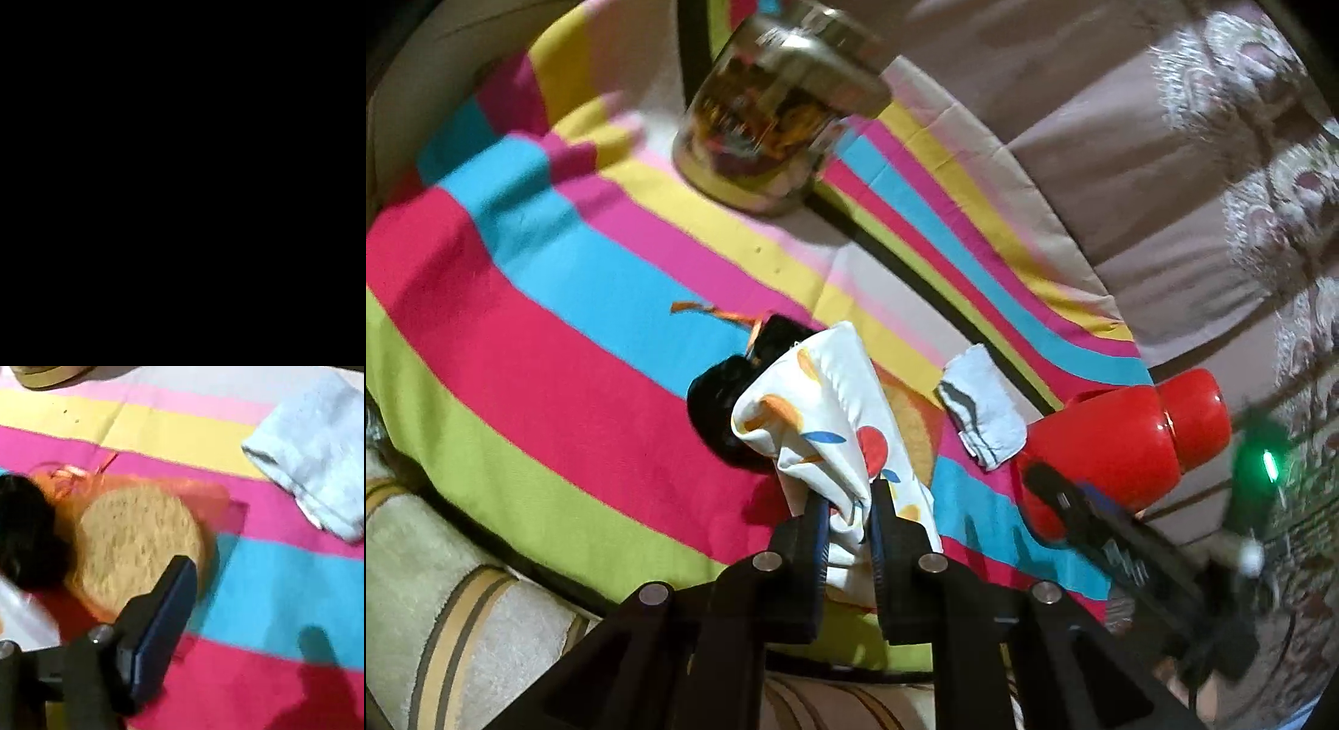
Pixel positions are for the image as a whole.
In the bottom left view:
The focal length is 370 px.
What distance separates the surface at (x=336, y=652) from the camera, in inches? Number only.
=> 7.1
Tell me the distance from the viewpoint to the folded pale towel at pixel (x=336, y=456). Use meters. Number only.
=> 0.194
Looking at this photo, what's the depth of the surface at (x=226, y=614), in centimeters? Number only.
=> 20.5
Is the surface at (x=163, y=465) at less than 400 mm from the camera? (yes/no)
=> yes
